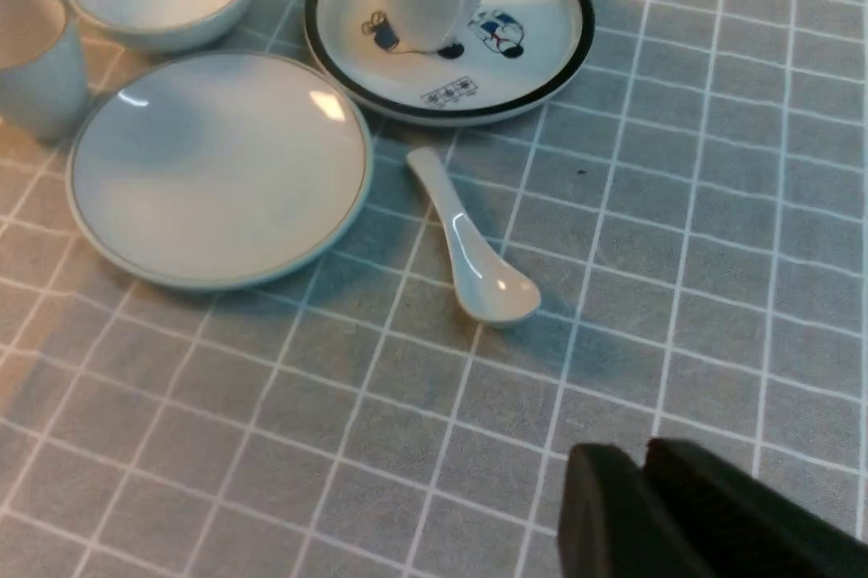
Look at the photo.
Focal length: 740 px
For someone facing the lens head-on, which arm, right or left, would have to reach across their body to touch the plate at (219, 169)? Return JSON.

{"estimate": "left"}

Which side of the bowl at (154, 25) would you tap to send it toward the middle of the picture, left or right? Return JSON.

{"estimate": "left"}

